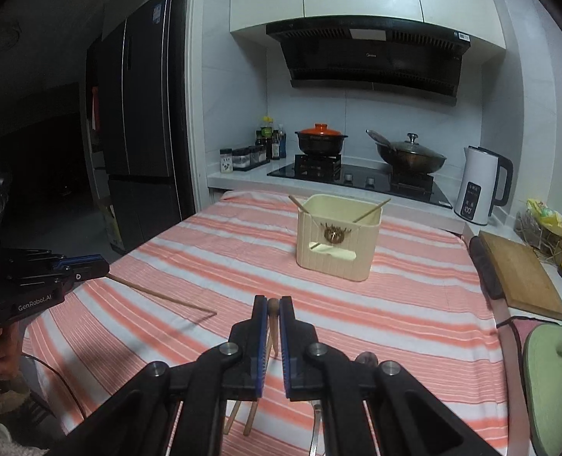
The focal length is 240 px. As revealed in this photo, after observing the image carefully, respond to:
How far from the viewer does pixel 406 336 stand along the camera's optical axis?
0.32 metres

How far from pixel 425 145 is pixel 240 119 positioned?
98.5 centimetres

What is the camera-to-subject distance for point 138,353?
27.7cm

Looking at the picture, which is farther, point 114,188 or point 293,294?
point 114,188

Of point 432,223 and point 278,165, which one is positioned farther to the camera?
point 278,165

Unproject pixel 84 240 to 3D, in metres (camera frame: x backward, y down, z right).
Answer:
(-2.040, 0.119, -2.271)

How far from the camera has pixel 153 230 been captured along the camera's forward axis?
4.111ft

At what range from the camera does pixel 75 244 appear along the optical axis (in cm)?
196.3

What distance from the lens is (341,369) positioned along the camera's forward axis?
65 millimetres

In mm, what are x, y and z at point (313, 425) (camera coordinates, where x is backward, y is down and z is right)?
(-203, 229, 41)

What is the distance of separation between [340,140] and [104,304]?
3.404 ft

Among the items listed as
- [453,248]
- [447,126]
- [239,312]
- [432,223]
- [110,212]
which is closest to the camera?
[239,312]

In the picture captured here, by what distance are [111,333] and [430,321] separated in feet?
1.83

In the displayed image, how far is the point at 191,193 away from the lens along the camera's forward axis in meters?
0.98

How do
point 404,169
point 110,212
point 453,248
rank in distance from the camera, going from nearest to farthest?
point 453,248 → point 404,169 → point 110,212

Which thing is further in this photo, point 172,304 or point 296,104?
point 296,104

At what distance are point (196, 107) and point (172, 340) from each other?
85.9cm

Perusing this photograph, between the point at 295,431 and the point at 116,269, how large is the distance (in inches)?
20.13

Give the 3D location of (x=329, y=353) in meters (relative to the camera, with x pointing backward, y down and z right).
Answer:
(-0.074, 0.044, 0.017)

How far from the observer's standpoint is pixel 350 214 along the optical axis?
0.52 m

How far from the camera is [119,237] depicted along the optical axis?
5.540 ft

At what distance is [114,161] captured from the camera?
1.23m

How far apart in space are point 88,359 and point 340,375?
0.41 meters
